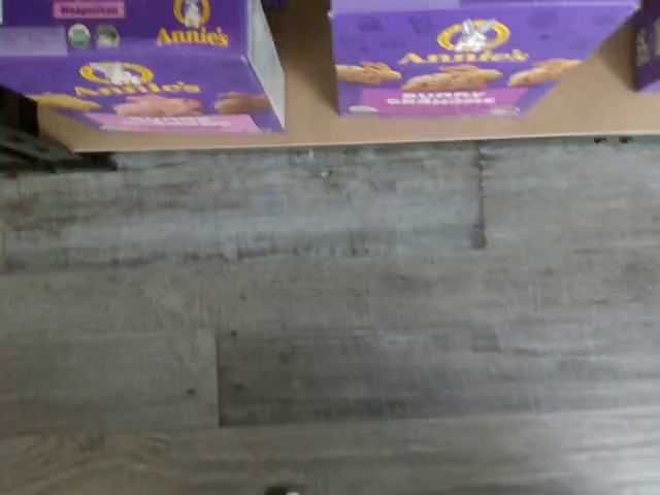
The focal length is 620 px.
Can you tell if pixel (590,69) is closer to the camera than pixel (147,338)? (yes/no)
Yes
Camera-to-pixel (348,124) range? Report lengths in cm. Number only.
47.7
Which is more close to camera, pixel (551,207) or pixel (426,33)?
pixel (426,33)
